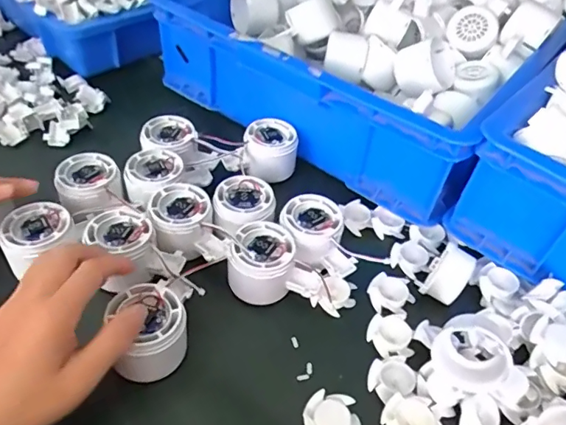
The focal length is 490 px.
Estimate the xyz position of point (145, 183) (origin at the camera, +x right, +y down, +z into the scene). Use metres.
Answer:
(-0.128, -0.027, 0.456)

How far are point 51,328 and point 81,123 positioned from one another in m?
0.336

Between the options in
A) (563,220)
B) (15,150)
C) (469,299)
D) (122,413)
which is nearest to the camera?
(122,413)

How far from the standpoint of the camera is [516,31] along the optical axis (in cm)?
57.6

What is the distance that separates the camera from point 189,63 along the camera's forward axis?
2.016ft

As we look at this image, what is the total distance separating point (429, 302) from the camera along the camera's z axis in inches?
17.29

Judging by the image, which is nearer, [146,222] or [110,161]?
[146,222]

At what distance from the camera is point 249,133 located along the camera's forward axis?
1.733 ft

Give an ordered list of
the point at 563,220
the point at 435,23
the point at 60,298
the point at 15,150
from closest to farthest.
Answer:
the point at 60,298 < the point at 563,220 < the point at 15,150 < the point at 435,23

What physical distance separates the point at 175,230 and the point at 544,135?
0.328 meters

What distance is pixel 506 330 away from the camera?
404 mm

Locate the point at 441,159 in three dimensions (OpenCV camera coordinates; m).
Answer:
(0.148, -0.050, 0.455)

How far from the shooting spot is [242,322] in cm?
41.1

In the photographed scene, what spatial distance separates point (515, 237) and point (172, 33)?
0.448 metres

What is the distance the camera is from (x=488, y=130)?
0.411 m

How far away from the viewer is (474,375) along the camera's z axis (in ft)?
1.184

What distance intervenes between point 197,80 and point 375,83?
0.734 feet

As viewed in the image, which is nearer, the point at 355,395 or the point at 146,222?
the point at 355,395

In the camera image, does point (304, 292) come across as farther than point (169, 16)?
No

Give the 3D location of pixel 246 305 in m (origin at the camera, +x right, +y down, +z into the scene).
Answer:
(-0.032, 0.081, 0.425)

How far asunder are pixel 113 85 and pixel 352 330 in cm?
45.4

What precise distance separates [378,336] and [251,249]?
0.129m

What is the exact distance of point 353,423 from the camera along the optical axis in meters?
0.356
